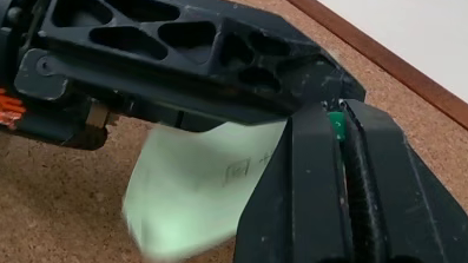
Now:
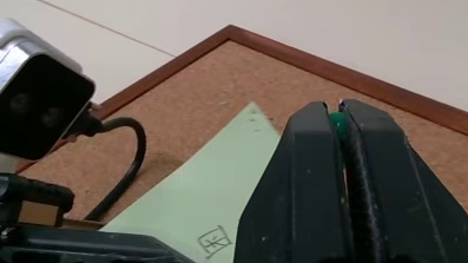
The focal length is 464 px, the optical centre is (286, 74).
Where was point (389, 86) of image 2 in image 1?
[381, 48]
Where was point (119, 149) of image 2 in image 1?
hidden
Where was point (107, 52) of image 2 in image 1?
out of view
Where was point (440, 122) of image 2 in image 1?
[425, 96]
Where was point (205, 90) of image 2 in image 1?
out of view
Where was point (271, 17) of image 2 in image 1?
out of view
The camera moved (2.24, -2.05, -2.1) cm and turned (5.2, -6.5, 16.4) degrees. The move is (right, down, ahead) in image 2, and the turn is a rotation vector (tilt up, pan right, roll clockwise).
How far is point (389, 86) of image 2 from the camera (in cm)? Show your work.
Same point in image 1: (381, 48)
Lens distortion: small
With the camera's turn undone = (381, 48) rotated by (-5.2, 6.5, -16.4) degrees = (431, 55)
Parallax in x = 431 - 389 = 42 px
Pixels from centre = 431 - 286 = 145 px
Depth = (focal length * move right - pixels from centre * move ahead) / parallax = (464 * 2.24 - 145 * (-2.1)) / 42 = (1039.36 - (-304.5)) / 42 = 1343.86 / 42 = 32.0 cm
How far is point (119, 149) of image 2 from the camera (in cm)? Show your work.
Same point in image 1: hidden, so can't triangulate
Depth: about 31.7 cm
